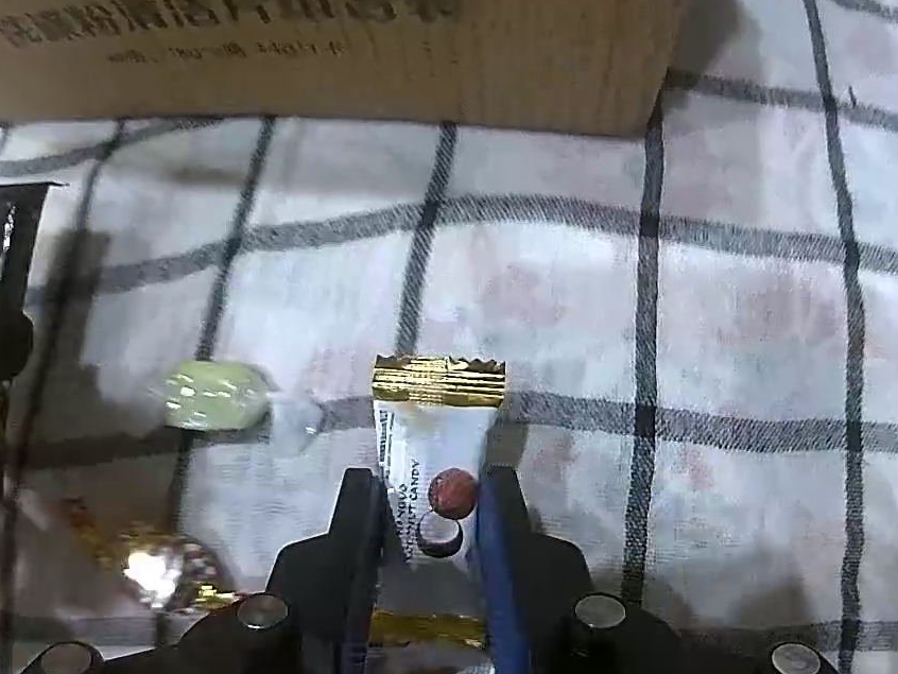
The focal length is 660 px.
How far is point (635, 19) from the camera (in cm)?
12.6
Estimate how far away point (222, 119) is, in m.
0.195
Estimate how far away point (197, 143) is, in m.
0.193
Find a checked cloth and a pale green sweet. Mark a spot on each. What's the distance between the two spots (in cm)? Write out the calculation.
Checked cloth: at (828, 343), depth ≈ 15.3 cm
Pale green sweet: at (208, 396), depth ≈ 15.8 cm
Offset across the image ≈ 16.4 cm
Depth offset = 15.8 − 15.3 = 0.5 cm
Total distance = √(offset across the image² + depth offset²) = √(16.4² + 0.5²) = 16.4 cm
